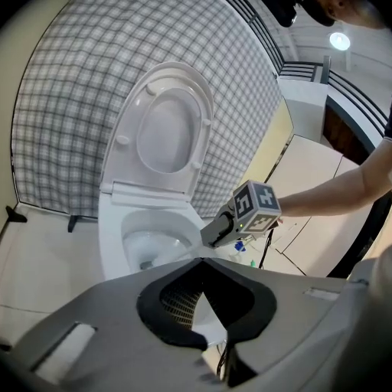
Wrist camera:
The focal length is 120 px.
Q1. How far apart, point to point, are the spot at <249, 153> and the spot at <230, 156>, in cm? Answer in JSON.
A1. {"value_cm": 29.0}

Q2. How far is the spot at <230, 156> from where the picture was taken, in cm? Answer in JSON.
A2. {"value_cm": 97.8}

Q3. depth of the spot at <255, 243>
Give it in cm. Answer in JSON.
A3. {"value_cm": 126.6}

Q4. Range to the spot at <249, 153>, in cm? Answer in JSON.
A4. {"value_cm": 109.9}

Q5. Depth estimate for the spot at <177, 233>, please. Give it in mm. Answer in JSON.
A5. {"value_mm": 473}

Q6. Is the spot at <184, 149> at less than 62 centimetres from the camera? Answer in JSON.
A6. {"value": true}

